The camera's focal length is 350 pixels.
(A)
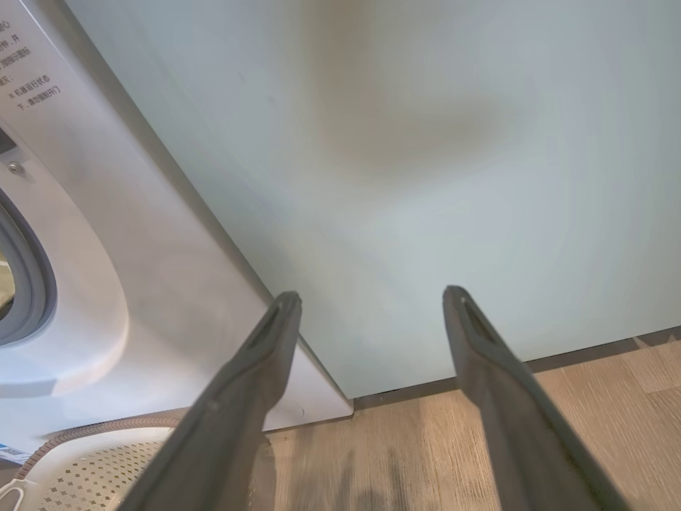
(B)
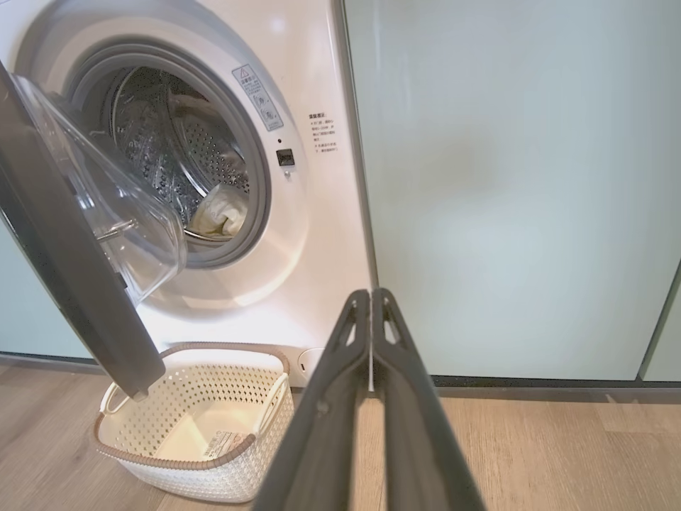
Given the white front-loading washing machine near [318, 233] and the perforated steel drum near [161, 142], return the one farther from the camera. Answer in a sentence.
The perforated steel drum is more distant.
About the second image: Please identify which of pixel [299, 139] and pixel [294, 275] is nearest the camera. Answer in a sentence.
That would be pixel [299, 139].
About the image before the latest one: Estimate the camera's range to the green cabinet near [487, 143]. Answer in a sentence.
It's roughly 216 millimeters from the lens.
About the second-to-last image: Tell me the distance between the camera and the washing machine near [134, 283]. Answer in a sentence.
Its depth is about 293 millimeters.
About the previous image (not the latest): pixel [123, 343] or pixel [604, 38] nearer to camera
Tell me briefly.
Closer: pixel [604, 38]
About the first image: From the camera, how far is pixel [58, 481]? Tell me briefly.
Depth: 495 millimeters.
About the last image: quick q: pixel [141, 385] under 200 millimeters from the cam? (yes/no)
no
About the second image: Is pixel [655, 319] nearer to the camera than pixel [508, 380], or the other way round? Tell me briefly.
Should be pixel [655, 319].
